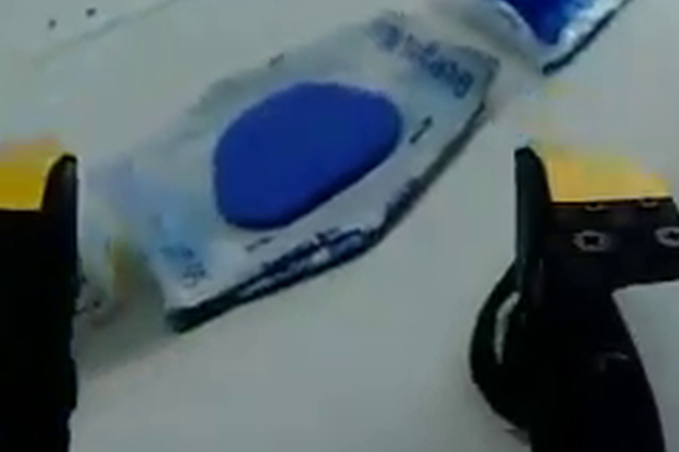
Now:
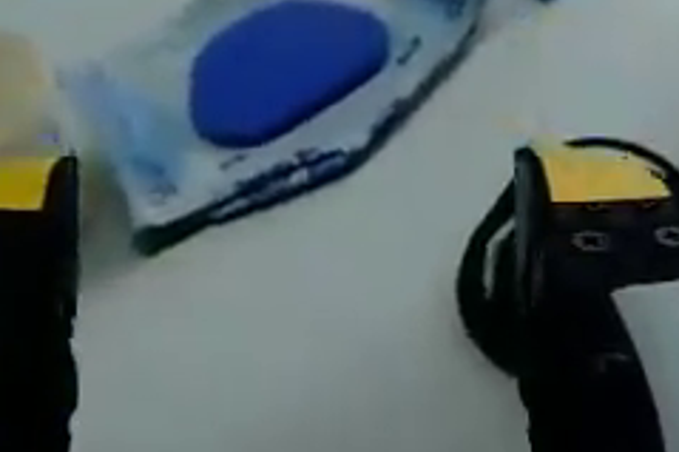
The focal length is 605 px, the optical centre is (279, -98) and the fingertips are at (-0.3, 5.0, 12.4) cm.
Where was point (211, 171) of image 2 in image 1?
[238, 255]
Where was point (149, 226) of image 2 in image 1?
[181, 307]
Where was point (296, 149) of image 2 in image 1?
[317, 230]
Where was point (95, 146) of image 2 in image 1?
[126, 236]
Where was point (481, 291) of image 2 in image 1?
[492, 356]
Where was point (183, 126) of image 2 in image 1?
[209, 212]
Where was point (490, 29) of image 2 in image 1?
[497, 107]
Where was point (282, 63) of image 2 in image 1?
[299, 146]
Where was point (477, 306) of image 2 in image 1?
[489, 371]
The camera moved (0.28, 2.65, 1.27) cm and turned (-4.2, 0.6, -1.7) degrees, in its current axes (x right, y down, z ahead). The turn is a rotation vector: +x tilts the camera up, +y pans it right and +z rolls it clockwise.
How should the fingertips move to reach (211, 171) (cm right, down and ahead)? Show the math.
Match in image 1: (238, 255)
Lens distortion: too large to triangulate
Depth: about 24.7 cm
Right of the camera: about -3.0 cm
Down from the camera: about 11.9 cm
Offset = (right, down, depth) - fingertips = (-3.0, 11.9, 24.7) - (-0.3, 5.0, 12.4) = (-2.7, 6.9, 12.3) cm
If I closed now, would that point be between the fingertips? no
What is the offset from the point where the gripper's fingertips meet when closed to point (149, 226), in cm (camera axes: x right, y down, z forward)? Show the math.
Match in image 1: (181, 307)
Lens distortion: too large to triangulate
Depth: about 21.9 cm
Right of the camera: about -5.4 cm
Down from the camera: about 13.3 cm
Offset = (right, down, depth) - fingertips = (-5.4, 13.3, 21.9) - (-0.3, 5.0, 12.4) = (-5.1, 8.3, 9.5) cm
If I closed now, would that point be between the fingertips? no
